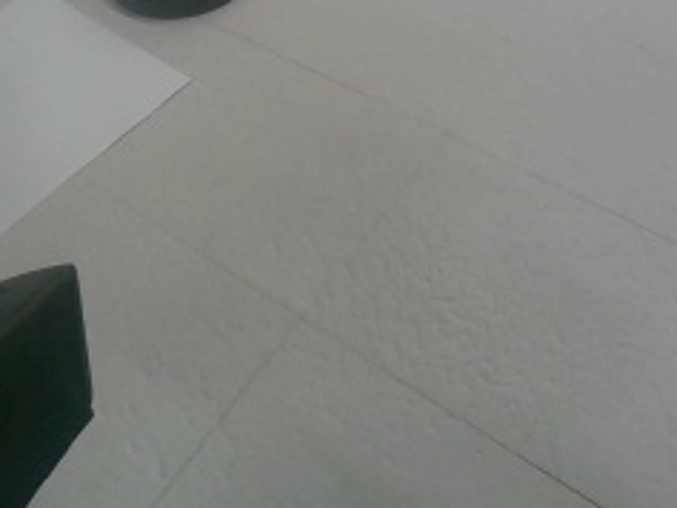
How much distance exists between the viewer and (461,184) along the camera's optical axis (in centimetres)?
22.2

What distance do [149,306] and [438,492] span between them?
0.105 meters

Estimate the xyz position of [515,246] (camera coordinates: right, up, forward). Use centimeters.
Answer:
(5.9, 0.2, 20.9)

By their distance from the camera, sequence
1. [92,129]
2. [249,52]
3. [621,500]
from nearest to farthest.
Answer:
[621,500]
[92,129]
[249,52]

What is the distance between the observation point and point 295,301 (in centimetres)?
20.0

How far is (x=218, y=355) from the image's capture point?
191 mm

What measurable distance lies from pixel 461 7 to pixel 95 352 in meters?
0.206

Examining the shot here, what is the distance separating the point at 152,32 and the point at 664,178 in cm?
21.4

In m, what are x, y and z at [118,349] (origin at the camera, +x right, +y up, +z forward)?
(-0.068, -0.030, 0.192)

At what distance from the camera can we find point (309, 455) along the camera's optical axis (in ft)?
0.574

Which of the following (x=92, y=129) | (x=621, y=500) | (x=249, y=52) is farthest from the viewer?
(x=249, y=52)

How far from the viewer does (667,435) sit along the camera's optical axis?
0.576 feet

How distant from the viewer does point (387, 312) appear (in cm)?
19.7

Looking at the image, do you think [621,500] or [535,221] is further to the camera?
[535,221]

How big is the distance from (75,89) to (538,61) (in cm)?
18.9

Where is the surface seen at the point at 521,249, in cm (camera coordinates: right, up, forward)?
(6.1, 0.1, 20.8)

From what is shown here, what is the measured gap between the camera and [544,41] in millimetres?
260

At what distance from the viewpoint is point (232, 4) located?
277mm

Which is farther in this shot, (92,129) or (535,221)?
(92,129)

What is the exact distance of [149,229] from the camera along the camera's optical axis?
0.705ft

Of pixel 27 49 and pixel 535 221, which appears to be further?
pixel 27 49

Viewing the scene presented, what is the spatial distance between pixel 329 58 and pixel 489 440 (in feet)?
0.536

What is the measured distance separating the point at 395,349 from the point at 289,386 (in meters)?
0.034
